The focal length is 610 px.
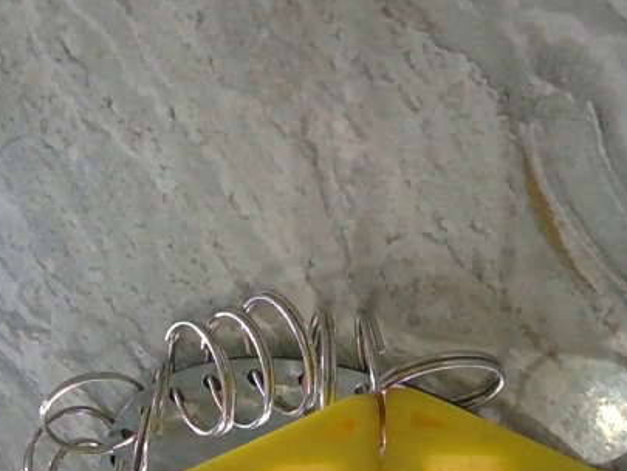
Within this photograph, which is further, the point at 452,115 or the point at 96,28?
the point at 96,28

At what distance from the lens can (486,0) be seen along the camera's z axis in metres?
0.078

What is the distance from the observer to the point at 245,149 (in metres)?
0.105

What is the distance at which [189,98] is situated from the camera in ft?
0.346

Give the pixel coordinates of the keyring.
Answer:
(250,389)

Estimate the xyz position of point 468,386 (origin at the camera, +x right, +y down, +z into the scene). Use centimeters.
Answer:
(2.7, 2.6, 10.5)

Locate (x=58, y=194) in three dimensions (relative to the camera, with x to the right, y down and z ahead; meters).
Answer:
(-0.052, -0.009, 0.129)

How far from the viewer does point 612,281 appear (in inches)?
3.40

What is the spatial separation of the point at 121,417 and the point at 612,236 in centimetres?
11.6

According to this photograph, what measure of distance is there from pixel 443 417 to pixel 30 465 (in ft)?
0.445

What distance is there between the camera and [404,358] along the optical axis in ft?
0.355

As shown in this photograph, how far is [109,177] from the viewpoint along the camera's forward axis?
0.397ft

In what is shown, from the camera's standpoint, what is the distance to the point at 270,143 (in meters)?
0.102

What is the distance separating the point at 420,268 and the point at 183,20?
2.22 inches

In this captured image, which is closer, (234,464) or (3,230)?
(234,464)

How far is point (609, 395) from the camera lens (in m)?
0.094

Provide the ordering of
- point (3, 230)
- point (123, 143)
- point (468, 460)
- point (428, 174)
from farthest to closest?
1. point (3, 230)
2. point (123, 143)
3. point (428, 174)
4. point (468, 460)
